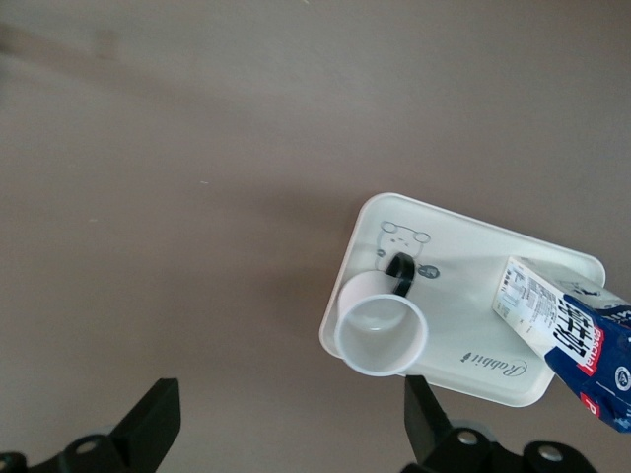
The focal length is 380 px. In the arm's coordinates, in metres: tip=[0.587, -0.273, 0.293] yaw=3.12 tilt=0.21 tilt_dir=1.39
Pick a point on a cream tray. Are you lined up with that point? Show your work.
Cream tray: pixel (448, 319)
Going straight down, the gripper lands at: (317, 220)
Offset right in the picture ≈ 0.162 m
Offset up in the picture ≈ -0.130 m
Picture right, in the arm's axes = (cos(yaw), sin(yaw)) = (cos(3.12), sin(3.12)) = (-1.000, 0.022)
Picture up, in the arm's axes = (-sin(yaw), cos(yaw)) = (-0.022, -1.000)
Move = offset right * picture right + offset up * picture up = 0.162 * (-1.000, 0.022) + (-0.130) * (-0.022, -1.000) = (-0.159, 0.134) m
Target = tip + move = (0.587, -0.273) + (-0.159, 0.134) = (0.428, -0.139) m
Distance to move = sqrt((-0.159)^2 + 0.134^2) = 0.208 m
Lined up (within 0.02 m)? 0.208 >= 0.02, so no
